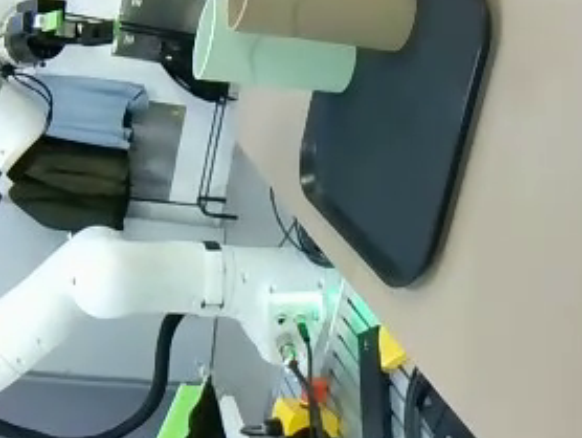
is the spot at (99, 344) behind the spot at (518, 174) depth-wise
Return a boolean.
true
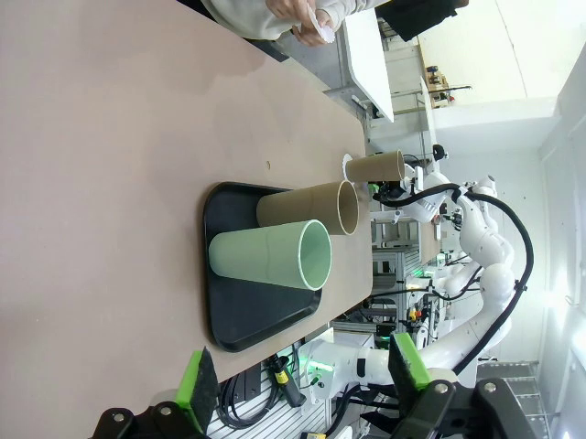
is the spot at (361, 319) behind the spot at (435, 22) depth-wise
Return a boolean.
false
